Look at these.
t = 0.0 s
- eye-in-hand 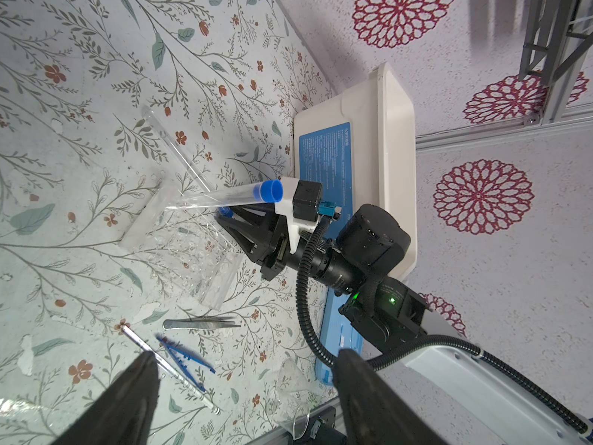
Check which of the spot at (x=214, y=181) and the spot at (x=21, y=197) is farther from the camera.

Looks like the spot at (x=214, y=181).

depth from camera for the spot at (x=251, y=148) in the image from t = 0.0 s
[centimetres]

The spot at (x=251, y=148) in the image from t = 0.0 s sits about 39.9 cm away.

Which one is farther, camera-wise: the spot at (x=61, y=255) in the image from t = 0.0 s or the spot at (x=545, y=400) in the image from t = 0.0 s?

I think the spot at (x=545, y=400) in the image from t = 0.0 s.

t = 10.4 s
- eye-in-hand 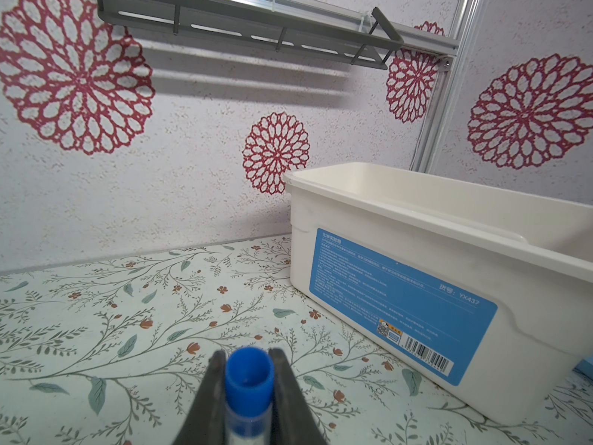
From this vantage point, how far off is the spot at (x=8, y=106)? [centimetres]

It's roughly 29.2 cm from the lens.

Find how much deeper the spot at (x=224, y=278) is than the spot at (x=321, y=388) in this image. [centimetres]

The spot at (x=224, y=278) is 13.3 cm farther back.

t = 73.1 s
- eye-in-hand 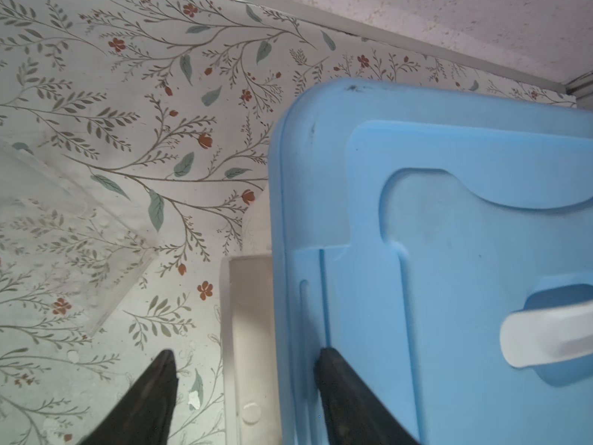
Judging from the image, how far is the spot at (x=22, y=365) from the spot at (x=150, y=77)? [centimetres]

I'd say 28.0 cm.

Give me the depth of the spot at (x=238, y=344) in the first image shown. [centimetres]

Roughly 37.5 cm from the viewpoint.

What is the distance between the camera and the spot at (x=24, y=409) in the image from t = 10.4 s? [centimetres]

About 18.6 cm.

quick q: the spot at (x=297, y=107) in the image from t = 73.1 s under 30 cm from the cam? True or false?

true

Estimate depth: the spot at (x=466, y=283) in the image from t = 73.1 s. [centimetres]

Around 14.1 cm.

